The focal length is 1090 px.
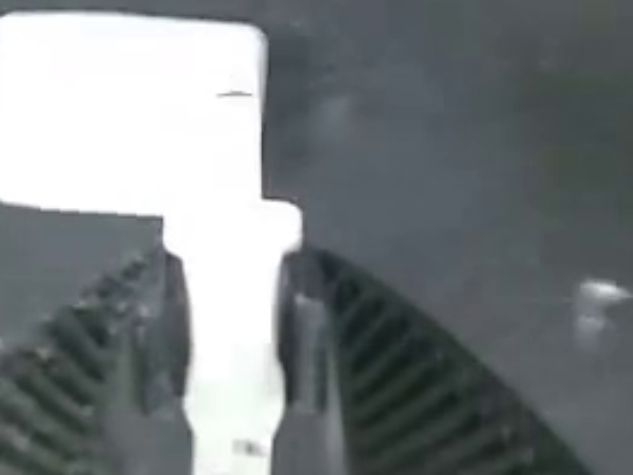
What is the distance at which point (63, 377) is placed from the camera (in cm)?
10.5

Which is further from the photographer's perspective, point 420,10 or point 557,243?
point 557,243

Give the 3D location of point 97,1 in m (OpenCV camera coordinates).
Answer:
(-0.039, -0.042, 0.190)

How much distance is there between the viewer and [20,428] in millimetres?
99

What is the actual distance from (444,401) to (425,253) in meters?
0.113

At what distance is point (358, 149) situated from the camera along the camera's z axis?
20.5cm

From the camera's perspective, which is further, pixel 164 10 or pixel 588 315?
pixel 588 315

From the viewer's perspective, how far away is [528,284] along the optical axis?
221mm

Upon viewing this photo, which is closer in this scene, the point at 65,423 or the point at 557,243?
the point at 65,423

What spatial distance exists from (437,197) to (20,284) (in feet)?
0.281

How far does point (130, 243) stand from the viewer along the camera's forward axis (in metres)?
0.216

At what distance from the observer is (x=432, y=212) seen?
212 millimetres

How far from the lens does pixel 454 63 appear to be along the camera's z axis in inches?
7.72

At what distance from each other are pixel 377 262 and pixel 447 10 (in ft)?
0.177

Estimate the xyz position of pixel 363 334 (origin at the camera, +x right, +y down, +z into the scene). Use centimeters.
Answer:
(0.5, 1.0, 11.6)

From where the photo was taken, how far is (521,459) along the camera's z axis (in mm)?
98
